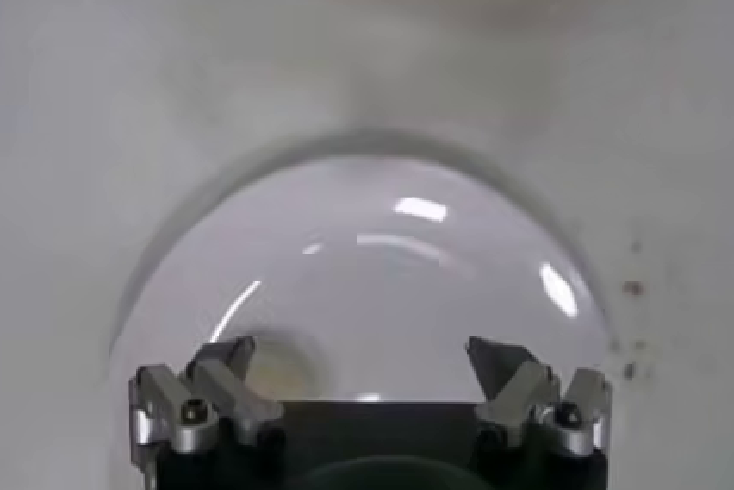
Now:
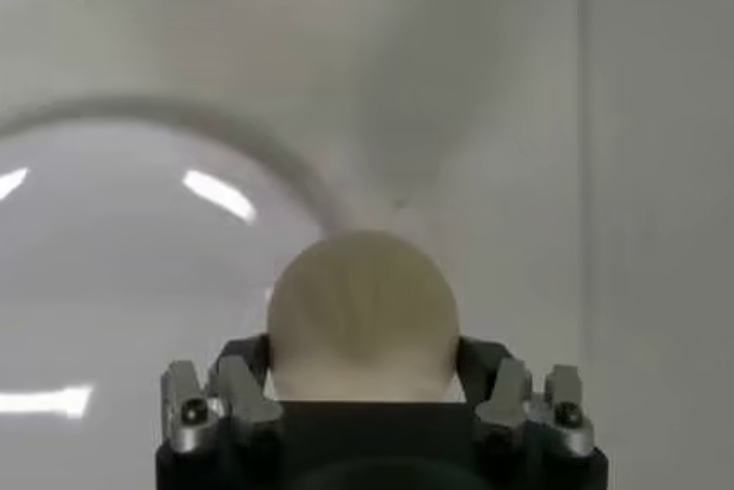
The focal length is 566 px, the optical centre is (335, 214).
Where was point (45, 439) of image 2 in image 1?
hidden
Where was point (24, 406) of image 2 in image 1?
hidden
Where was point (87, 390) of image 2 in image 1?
hidden
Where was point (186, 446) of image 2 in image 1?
on the gripper
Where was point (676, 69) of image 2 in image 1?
out of view
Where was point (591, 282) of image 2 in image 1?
out of view
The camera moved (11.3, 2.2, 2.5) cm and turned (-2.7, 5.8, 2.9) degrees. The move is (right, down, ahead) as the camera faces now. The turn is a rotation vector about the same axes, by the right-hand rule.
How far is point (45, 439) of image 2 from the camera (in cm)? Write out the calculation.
Match in image 1: hidden, so can't triangulate
Estimated depth ≈ 32.8 cm
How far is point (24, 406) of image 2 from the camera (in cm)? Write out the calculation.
Match in image 1: hidden, so can't triangulate
Estimated depth ≈ 32.6 cm
